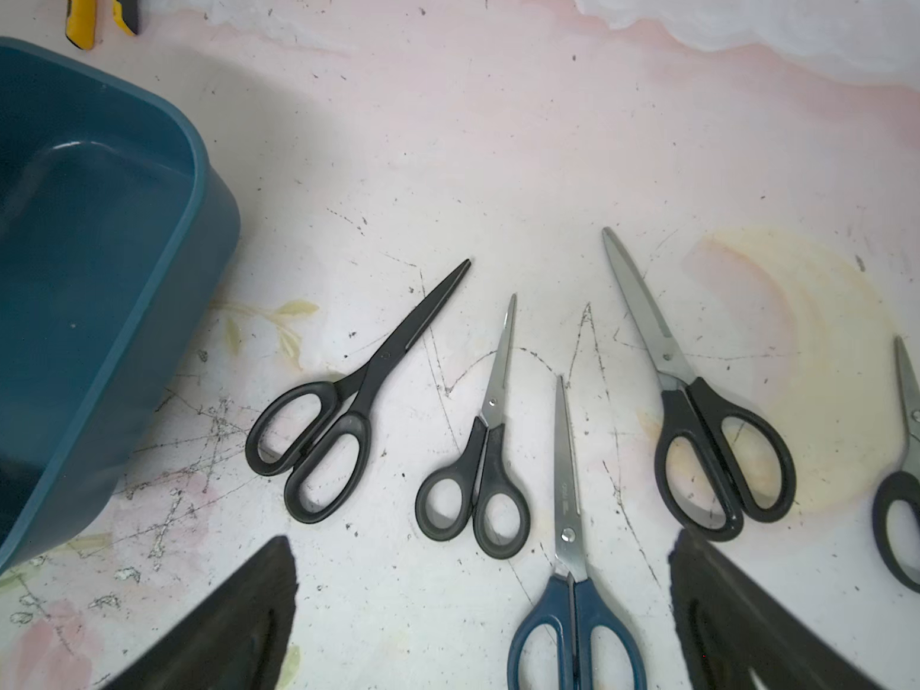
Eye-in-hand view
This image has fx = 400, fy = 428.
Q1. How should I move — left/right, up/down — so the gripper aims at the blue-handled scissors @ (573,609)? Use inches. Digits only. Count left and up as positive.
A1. -1.9, -5.0

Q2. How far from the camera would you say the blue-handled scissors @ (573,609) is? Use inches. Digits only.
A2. 8.1

